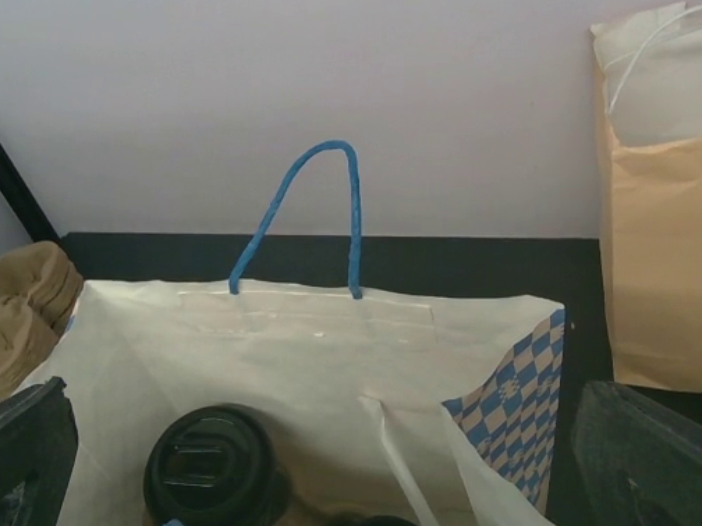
The range from the camera to the checkered paper bag at <403, 405> is 36 centimetres.
In this camera frame, the fingers aim at the round black lid at <211, 464> once they move down.
The lateral correction needed for the round black lid at <211, 464> is to the left.
